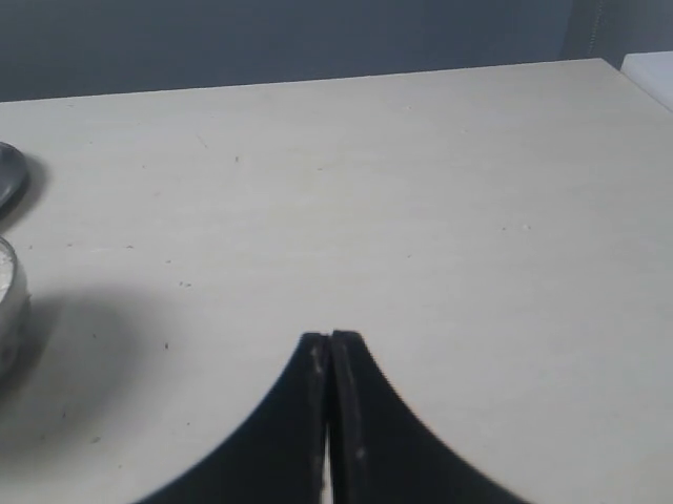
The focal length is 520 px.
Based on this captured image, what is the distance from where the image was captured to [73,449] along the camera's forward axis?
10.93 inches

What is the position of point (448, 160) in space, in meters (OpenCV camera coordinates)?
(0.105, -0.066, 0.482)

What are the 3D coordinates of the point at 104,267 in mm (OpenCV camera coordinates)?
(-172, 28, 390)

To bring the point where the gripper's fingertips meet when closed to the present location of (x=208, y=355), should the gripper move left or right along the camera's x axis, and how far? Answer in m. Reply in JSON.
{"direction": "left", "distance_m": 0.077}

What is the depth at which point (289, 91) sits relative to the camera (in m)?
0.618

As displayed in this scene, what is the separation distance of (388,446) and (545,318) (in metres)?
0.288

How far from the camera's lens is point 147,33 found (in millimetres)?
798

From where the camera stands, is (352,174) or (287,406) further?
(352,174)

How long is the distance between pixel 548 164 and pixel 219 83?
57.4 cm

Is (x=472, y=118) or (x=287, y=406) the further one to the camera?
(x=472, y=118)

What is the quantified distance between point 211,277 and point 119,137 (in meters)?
0.262

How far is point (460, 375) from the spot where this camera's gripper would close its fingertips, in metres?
0.201

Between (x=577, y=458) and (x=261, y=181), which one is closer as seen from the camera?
(x=577, y=458)

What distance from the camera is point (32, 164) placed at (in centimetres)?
51.7

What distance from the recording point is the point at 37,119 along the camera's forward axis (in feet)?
1.955

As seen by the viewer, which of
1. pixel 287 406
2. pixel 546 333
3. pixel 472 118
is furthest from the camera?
pixel 472 118

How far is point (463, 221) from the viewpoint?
410 millimetres

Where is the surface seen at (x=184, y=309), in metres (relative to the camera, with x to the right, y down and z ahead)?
(-0.102, 0.053, 0.353)

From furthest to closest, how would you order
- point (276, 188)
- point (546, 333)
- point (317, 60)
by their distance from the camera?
point (317, 60)
point (276, 188)
point (546, 333)

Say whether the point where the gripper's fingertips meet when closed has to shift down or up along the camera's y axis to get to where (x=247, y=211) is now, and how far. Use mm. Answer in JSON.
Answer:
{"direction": "up", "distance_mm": 48}

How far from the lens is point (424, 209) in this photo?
0.424m

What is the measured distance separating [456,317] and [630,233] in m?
0.160

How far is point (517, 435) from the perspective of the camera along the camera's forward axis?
27.1 cm

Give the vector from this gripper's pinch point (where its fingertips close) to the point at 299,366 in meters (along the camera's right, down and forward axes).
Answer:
(-0.006, -0.006, -0.023)

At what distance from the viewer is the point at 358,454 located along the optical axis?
70 millimetres

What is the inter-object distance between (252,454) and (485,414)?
0.789 feet
